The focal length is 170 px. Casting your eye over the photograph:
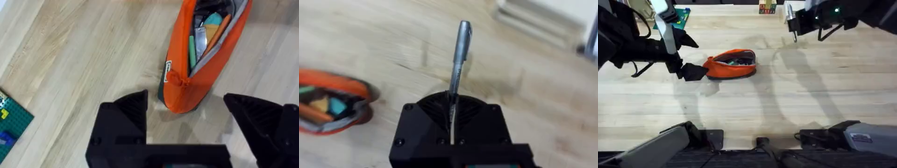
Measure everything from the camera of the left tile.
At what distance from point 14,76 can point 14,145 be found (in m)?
0.145

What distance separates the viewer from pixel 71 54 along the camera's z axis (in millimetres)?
363

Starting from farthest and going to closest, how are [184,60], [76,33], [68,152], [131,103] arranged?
[76,33]
[68,152]
[184,60]
[131,103]

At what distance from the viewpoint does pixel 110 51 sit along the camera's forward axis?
35.3 centimetres

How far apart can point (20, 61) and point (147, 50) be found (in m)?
0.282

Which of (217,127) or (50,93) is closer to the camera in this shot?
(217,127)

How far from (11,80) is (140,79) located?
286 mm

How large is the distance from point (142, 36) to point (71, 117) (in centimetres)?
22.2

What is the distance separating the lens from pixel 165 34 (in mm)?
344

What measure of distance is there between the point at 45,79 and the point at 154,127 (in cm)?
25.3

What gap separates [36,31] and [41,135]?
226 mm

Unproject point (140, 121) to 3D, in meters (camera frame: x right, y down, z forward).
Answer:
(-0.007, 0.030, 0.147)

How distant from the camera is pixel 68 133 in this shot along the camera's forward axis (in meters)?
0.345

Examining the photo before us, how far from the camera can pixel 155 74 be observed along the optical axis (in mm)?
338

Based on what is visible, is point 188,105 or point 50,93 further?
point 50,93

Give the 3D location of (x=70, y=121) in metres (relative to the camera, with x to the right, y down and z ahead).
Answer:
(-0.158, 0.073, 0.347)

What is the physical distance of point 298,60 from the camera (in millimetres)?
312

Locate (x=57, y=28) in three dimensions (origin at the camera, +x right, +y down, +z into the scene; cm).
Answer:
(-19.9, -12.5, 37.3)

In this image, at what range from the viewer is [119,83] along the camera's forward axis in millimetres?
344

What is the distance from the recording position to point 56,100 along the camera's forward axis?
14.01 inches

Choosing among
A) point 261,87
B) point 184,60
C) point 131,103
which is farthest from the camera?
point 261,87

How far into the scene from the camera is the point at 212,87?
12.74 inches

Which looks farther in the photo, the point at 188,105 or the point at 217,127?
the point at 217,127
